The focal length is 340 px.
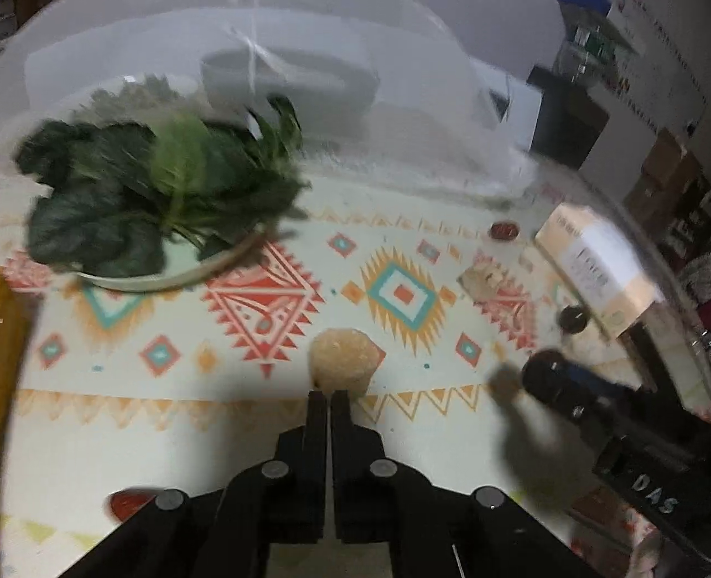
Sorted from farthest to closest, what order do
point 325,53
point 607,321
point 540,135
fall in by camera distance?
point 540,135 → point 325,53 → point 607,321

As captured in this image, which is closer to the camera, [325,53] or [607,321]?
[607,321]

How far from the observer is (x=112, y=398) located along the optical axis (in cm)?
12.9

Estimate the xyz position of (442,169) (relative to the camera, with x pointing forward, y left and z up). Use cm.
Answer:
(32.2, -8.9, 12.1)

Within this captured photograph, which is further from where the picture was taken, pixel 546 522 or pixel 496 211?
pixel 496 211

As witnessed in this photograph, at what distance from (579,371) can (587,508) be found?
103 millimetres

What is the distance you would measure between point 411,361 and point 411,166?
20.3 cm

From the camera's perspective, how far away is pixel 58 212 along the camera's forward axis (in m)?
0.12

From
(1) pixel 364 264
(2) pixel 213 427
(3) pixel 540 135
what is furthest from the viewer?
(3) pixel 540 135

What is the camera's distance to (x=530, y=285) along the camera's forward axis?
0.28m

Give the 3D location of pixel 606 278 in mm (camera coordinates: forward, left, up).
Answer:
(258, -239, 14)

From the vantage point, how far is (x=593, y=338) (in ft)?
0.86

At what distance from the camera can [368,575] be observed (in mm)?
110

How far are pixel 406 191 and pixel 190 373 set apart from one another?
0.815 feet

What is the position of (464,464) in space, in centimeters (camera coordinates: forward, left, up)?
(15.8, -6.0, -9.2)

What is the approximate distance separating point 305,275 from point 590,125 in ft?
5.25

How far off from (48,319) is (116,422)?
84mm

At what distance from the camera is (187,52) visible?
29.7cm

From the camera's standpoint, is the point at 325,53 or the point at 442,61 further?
the point at 325,53

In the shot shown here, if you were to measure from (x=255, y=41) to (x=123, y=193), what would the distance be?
0.30 meters

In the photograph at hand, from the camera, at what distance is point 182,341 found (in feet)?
0.53

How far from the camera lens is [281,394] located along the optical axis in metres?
0.16

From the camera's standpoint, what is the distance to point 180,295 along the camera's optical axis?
0.585 feet
